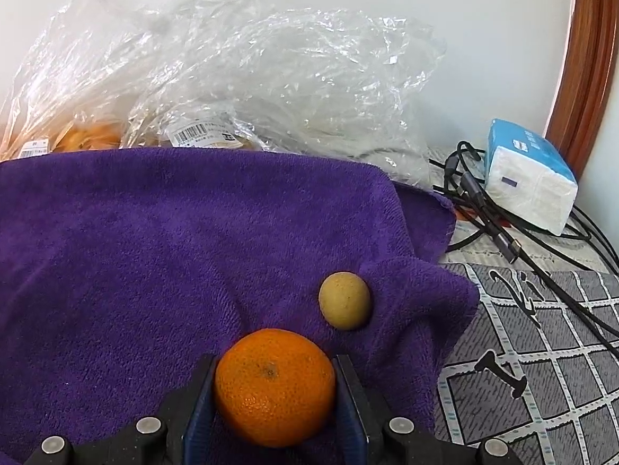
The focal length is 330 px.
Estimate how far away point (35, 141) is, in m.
0.235
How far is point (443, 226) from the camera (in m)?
0.187
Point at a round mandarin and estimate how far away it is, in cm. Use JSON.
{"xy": [275, 387], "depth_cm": 9.4}
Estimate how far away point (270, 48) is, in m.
0.221
